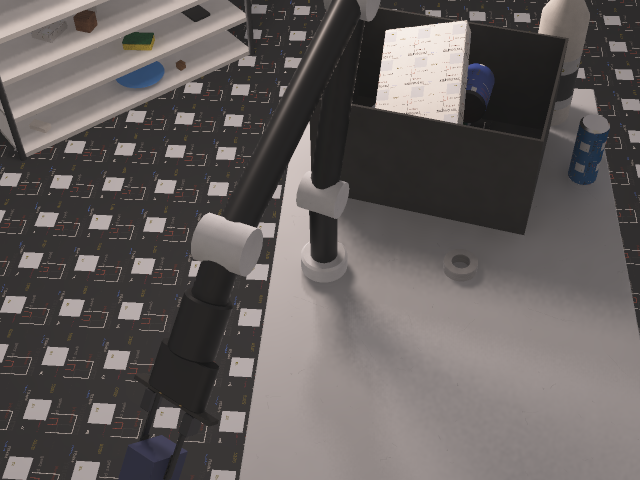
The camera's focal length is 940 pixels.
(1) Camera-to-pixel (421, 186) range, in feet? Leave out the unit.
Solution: 5.5
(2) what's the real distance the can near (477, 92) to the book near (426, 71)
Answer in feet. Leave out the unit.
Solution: 0.3
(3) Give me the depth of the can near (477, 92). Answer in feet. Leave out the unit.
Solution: 5.5
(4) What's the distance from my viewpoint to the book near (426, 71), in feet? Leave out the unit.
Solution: 5.5
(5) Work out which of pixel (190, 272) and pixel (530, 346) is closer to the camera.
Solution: pixel (530, 346)
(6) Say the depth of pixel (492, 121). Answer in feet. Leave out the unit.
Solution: 6.2
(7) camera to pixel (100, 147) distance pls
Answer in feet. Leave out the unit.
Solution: 10.0
